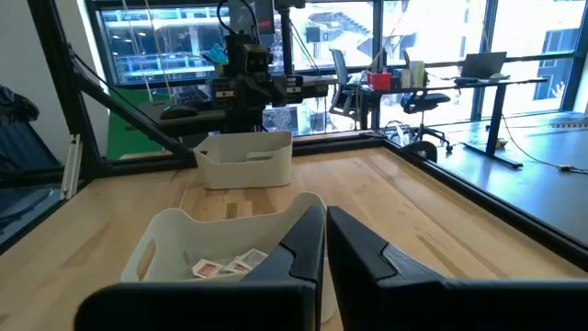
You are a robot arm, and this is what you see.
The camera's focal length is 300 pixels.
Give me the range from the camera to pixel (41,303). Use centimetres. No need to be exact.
33
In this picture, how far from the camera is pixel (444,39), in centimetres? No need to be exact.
354
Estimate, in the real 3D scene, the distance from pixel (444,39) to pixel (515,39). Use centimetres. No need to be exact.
94
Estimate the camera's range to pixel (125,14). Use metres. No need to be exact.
2.99
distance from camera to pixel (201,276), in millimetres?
347
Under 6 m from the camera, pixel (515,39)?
yes
